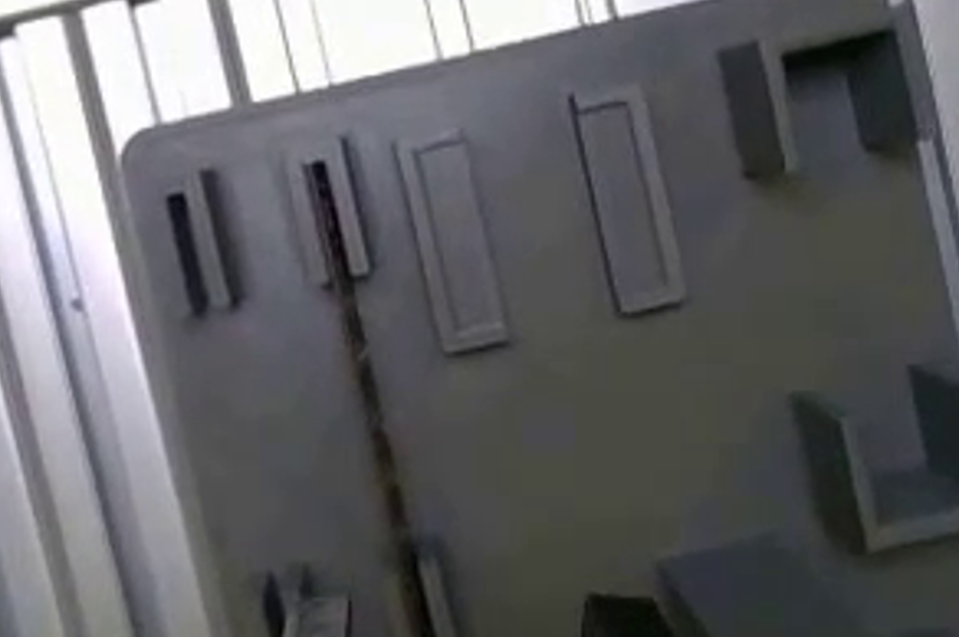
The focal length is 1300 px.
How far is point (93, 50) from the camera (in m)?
0.351
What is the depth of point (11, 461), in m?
0.356
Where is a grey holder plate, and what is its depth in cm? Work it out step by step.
Pixel: (638, 241)
Edges: (203, 524), (954, 348)
Apparent size = √((954 − 203)² + (524 − 348)²) = 771 px
Real size ≈ 20.6 cm
Depth = focal length × real size ÷ apparent size = 1300 × 20.6 ÷ 771 = 34.7 cm
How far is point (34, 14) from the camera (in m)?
0.352
